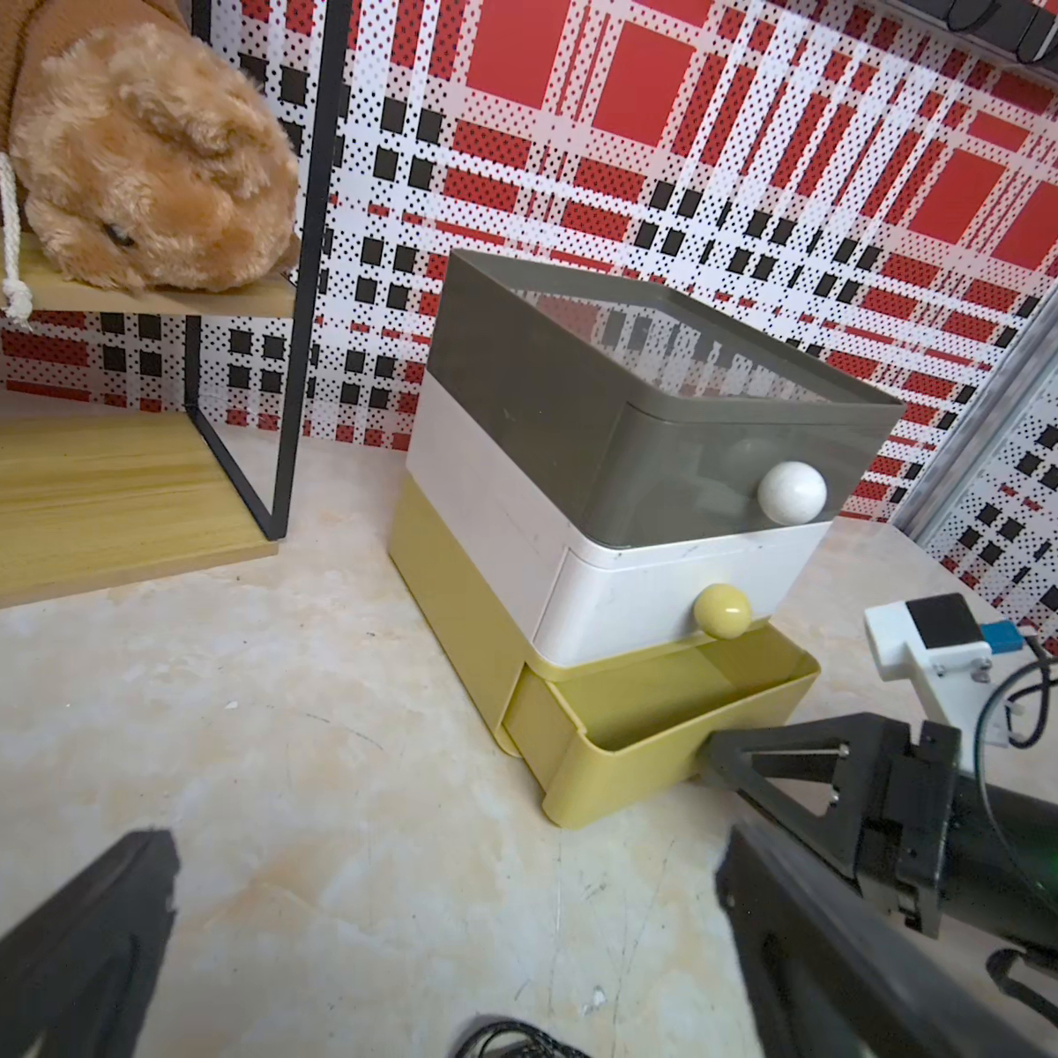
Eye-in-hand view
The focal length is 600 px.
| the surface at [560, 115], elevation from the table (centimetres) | 29.9 |
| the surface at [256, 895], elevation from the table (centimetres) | 0.0 |
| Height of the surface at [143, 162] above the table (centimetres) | 23.5 |
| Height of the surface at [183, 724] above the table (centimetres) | 0.0 |
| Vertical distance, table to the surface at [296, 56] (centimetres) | 28.5 |
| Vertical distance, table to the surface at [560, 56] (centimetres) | 33.5 |
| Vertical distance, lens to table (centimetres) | 28.2 |
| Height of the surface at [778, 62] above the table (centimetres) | 37.9 |
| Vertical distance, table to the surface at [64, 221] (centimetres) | 20.3 |
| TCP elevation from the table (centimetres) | 19.0 |
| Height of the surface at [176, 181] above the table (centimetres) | 23.1 |
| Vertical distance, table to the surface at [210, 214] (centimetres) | 22.2 |
